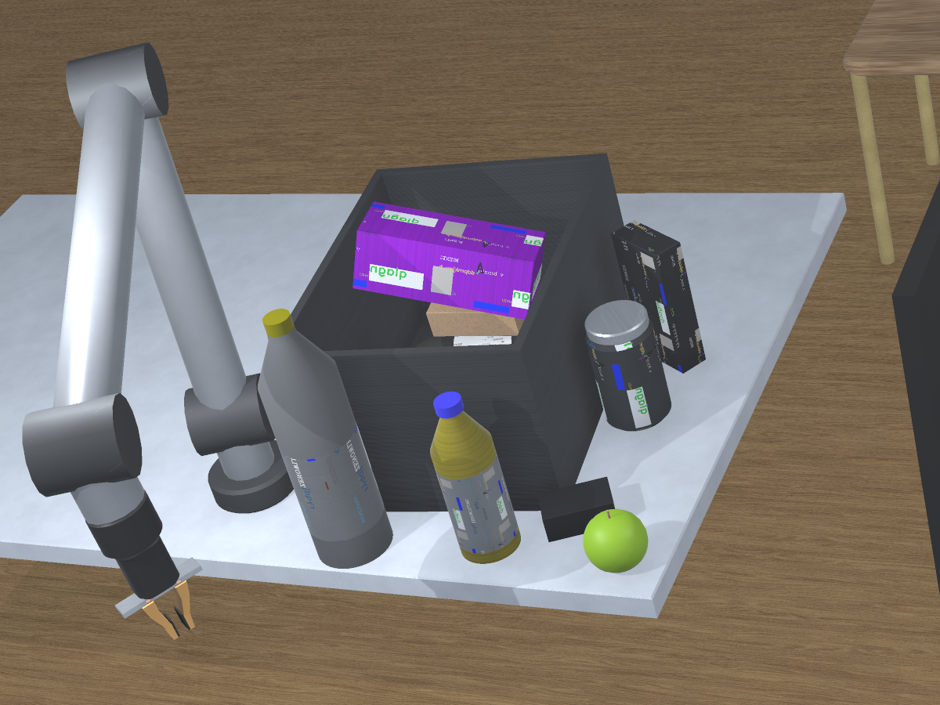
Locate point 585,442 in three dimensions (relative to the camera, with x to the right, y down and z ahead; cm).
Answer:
(13.2, 10.2, 242.6)

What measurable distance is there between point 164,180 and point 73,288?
0.918 ft

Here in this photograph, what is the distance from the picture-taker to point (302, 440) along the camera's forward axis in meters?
2.264

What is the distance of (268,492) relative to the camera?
247.8cm

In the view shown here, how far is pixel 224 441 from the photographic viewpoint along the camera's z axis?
96.37 inches

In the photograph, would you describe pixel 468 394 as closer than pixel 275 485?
Yes

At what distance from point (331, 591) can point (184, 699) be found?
1.100 feet

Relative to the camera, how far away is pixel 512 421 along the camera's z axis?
7.531 ft

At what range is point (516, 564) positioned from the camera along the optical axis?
2.295 m

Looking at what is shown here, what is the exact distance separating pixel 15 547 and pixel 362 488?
506 millimetres

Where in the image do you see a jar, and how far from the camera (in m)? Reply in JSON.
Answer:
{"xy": [627, 365], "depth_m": 2.383}

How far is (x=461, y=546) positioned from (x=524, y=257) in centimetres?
32.9

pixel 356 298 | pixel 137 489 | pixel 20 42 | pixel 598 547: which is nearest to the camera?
pixel 137 489

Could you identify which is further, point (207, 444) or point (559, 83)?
point (559, 83)

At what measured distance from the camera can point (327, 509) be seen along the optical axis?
7.595 ft

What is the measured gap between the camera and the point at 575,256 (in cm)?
241.4

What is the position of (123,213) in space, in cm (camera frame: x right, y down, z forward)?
(-34.7, -13.9, 213.3)

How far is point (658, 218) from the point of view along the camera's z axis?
9.251 feet
